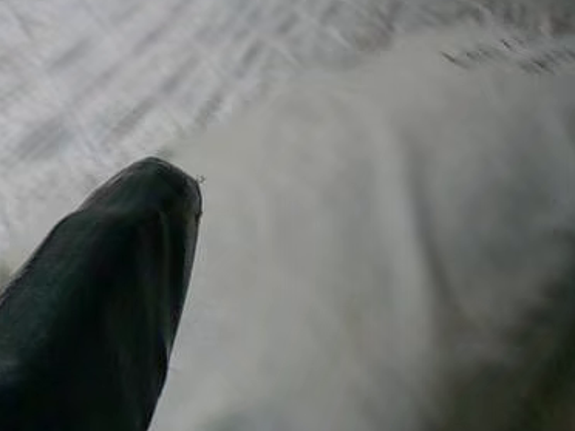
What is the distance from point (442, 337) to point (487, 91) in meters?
0.23

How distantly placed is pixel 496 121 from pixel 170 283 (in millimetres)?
404

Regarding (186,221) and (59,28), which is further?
(59,28)

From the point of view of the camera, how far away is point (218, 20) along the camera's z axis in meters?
0.95

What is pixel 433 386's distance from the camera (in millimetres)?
318

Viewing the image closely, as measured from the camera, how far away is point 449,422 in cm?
31.8

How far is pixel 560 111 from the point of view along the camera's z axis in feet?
1.54

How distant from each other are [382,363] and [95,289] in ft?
0.88

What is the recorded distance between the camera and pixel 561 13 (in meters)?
1.00

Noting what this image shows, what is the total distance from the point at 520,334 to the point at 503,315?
1.7 centimetres

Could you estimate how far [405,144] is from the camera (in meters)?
0.42

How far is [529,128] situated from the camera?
0.45m

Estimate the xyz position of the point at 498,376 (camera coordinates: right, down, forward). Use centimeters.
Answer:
(11.8, 9.0, 35.0)

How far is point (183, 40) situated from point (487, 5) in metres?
0.51

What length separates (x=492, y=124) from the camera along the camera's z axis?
445 millimetres

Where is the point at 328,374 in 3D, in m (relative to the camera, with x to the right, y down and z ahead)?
(0.020, 0.078, 0.315)

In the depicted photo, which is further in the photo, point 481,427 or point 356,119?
point 356,119

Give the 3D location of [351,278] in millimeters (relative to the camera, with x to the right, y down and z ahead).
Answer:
(36, 35, 350)

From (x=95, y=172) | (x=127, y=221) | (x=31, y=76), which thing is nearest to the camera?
(x=127, y=221)

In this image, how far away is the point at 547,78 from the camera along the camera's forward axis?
19.65 inches

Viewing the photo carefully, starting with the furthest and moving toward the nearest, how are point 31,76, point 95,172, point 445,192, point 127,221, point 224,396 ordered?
point 31,76, point 95,172, point 445,192, point 224,396, point 127,221

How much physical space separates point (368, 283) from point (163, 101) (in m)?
0.51

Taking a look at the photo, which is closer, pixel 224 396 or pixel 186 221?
pixel 186 221
